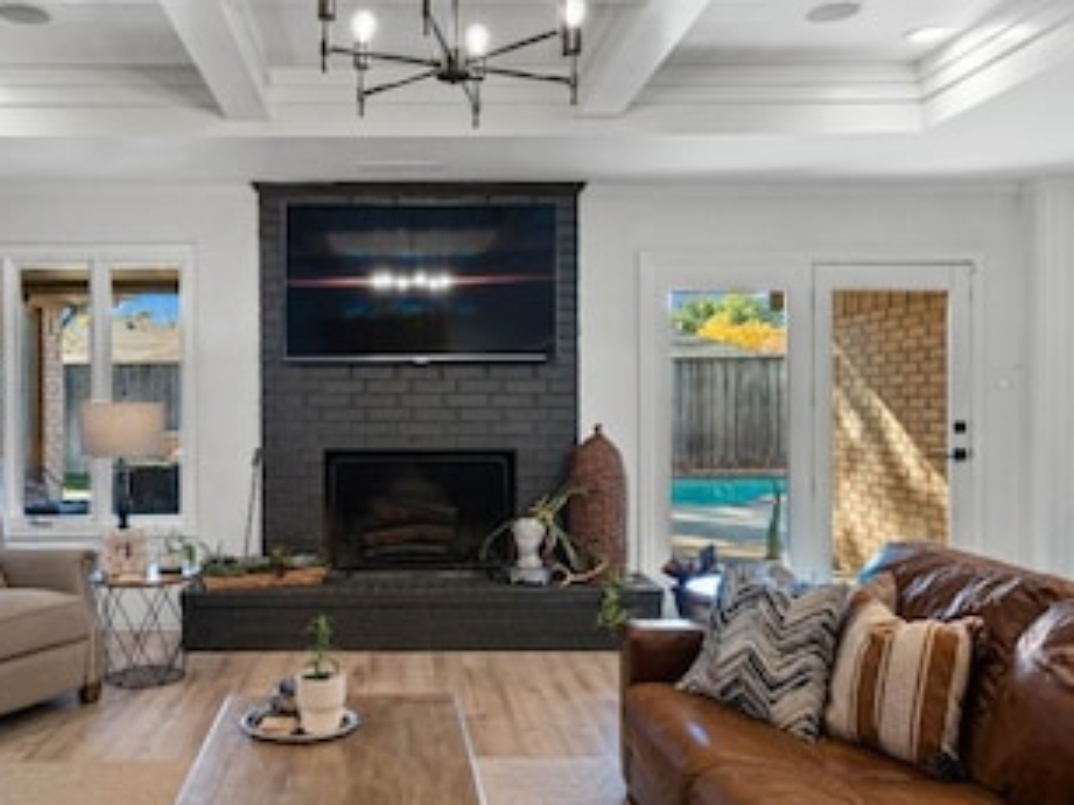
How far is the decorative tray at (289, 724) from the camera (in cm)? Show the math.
Opposite edges: (238, 724), (358, 729)
Physical size ≈ 29.8 cm
Size in pixels = √((358 − 238)² + (729 − 724)²) = 120 px
Focal length ≈ 1030 px
Distance = focal length × physical size / size in pixels = 1030 × 29.8 / 120 = 255.8 cm
